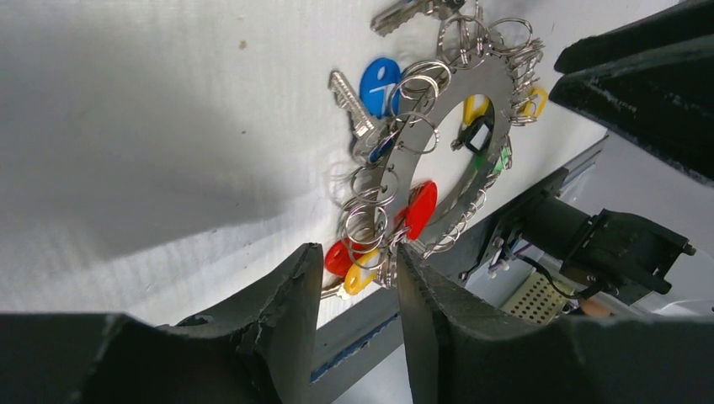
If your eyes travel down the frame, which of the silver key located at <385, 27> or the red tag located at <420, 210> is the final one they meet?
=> the red tag
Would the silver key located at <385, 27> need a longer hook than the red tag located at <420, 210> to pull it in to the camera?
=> no
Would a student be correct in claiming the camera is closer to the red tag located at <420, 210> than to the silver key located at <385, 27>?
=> no
